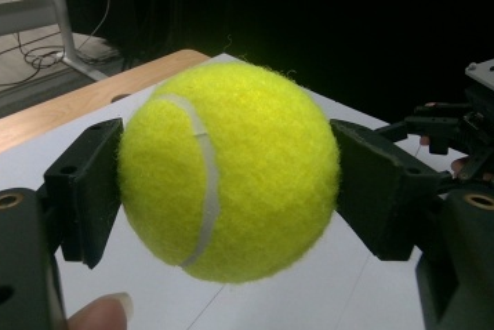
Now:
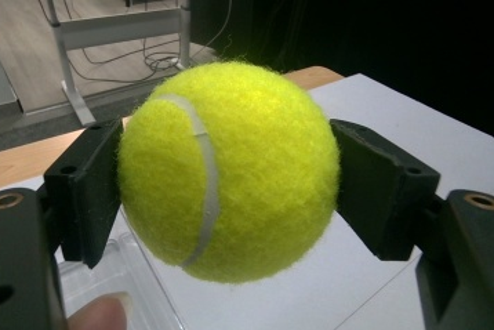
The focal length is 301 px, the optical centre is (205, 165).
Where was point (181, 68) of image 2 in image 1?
[69, 62]
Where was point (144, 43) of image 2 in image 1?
[18, 38]
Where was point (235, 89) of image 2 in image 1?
moved
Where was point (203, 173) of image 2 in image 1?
moved
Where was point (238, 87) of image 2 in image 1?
moved
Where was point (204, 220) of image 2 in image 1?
moved
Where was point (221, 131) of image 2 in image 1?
moved
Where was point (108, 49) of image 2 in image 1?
out of view
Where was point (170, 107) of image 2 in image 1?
moved
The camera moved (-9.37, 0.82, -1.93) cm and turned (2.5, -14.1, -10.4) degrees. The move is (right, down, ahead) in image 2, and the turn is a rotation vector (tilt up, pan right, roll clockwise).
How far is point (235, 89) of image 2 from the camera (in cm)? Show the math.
Match in image 1: it moved, so can't triangulate
Depth ~ 8.7 cm
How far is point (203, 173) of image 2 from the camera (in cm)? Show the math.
Match in image 1: it moved, so can't triangulate
Depth ~ 8.1 cm
